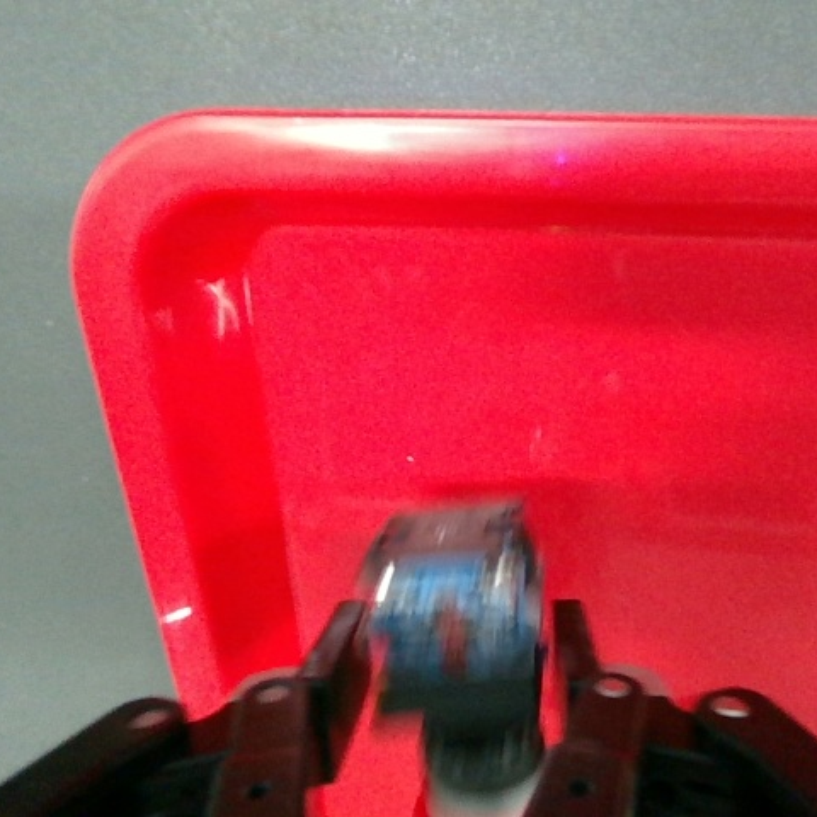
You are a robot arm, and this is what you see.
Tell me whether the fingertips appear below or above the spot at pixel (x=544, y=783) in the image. Above
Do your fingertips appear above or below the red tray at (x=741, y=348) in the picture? Below
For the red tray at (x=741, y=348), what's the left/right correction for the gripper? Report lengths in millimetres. 65 millimeters right
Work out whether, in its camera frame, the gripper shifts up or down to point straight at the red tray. Up
